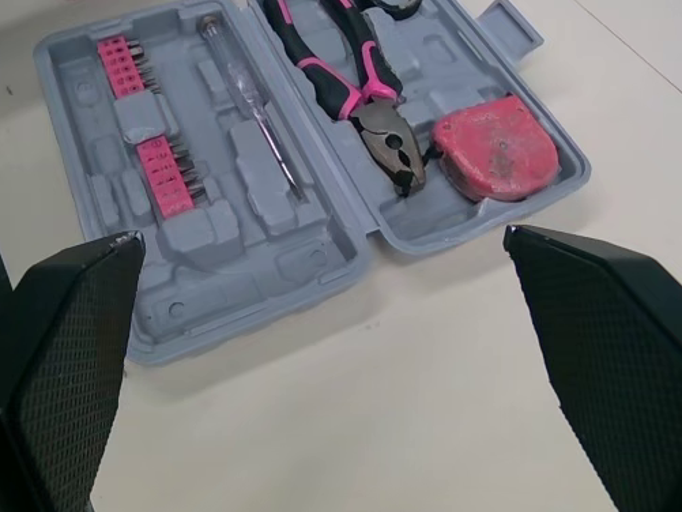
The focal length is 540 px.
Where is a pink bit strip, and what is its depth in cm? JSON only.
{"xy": [164, 179], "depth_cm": 27.2}
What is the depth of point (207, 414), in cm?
23.1
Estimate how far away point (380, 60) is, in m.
0.314
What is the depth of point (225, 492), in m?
0.216
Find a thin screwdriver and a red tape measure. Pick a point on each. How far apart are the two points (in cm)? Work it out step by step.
Thin screwdriver: at (252, 106), depth ≈ 29.9 cm
Red tape measure: at (496, 146), depth ≈ 28.2 cm
Gap in the image plane ≈ 13.2 cm
Depth gap = 29.9 − 28.2 = 1.7 cm
Straight-line distance = √(gap in the image plane² + depth gap²) = √(13.2² + 1.7²) = 13.3 cm
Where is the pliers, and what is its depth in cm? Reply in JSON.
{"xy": [347, 86], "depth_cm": 30.2}
